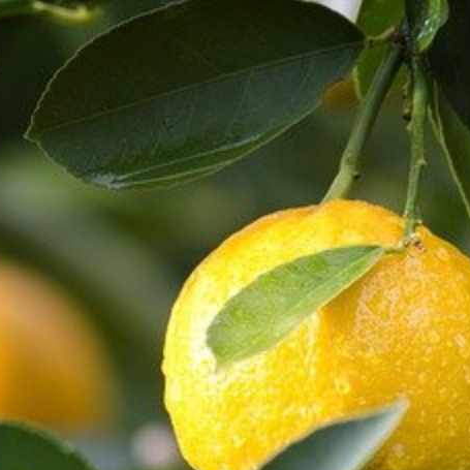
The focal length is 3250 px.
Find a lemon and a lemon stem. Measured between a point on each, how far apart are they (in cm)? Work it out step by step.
Lemon: at (354, 373), depth ≈ 59.4 cm
Lemon stem: at (416, 147), depth ≈ 61.0 cm
Gap across the image ≈ 4.4 cm
Depth gap = 61.0 − 59.4 = 1.6 cm
Total distance = √(gap across the image² + depth gap²) = √(4.4² + 1.6²) = 4.7 cm
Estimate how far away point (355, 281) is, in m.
0.598
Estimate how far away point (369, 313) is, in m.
0.597
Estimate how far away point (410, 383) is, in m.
0.597
